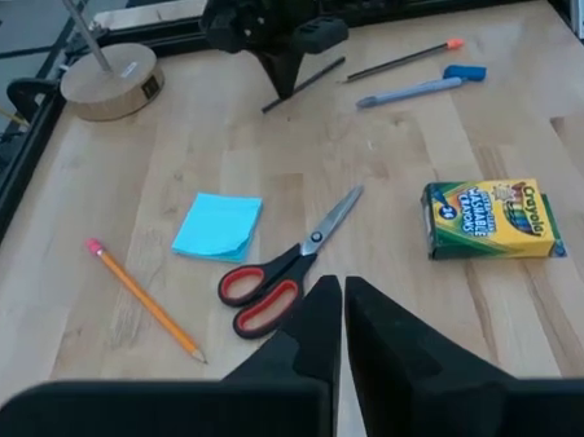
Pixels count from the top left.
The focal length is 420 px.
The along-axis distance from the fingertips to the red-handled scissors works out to 23.6 cm.
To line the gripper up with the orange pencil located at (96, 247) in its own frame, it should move 22.9 cm left and 11.7 cm down.
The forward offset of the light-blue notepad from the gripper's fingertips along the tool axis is 29.7 cm.
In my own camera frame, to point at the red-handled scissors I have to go down.
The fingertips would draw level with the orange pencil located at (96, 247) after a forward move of 30.5 cm.
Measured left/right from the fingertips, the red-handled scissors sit 4.1 cm left.
